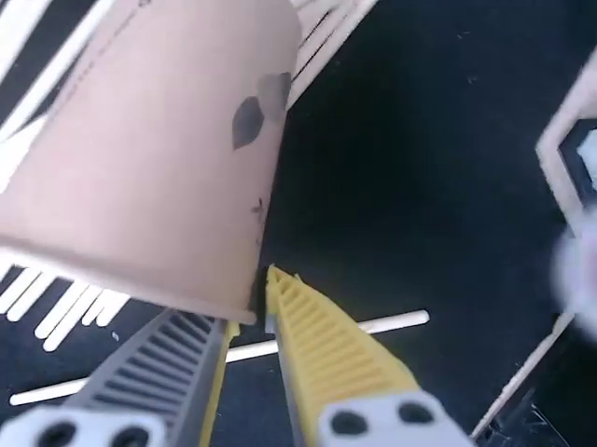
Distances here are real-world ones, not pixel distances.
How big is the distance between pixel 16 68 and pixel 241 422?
0.634 feet

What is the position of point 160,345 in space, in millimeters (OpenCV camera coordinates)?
(-35, 35, 116)

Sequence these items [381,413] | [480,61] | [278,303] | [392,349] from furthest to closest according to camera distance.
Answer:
[392,349] > [480,61] > [278,303] > [381,413]

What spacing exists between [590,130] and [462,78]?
0.187ft

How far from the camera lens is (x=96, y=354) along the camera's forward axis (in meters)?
0.206

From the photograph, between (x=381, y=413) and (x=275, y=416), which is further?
(x=275, y=416)

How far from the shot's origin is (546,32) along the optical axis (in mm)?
170

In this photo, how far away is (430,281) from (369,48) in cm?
10.3

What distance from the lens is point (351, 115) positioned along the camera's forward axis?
7.06 inches

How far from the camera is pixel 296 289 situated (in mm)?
148

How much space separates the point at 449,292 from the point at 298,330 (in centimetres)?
9.2

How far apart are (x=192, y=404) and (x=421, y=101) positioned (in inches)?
5.60

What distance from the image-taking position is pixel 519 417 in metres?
0.193

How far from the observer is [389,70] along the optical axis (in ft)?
0.575

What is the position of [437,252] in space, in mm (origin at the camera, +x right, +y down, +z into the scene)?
(65, 15, 185)

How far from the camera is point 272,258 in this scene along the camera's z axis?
19.2cm

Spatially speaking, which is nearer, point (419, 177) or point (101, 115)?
point (101, 115)

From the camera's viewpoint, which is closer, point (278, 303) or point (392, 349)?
point (278, 303)

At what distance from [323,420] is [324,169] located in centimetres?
11.4

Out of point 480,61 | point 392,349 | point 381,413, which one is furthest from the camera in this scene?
point 392,349

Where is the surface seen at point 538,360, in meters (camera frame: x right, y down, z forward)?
(0.111, 0.064, 0.189)

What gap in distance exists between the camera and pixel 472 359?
7.54 inches

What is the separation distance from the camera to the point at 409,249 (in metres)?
0.186
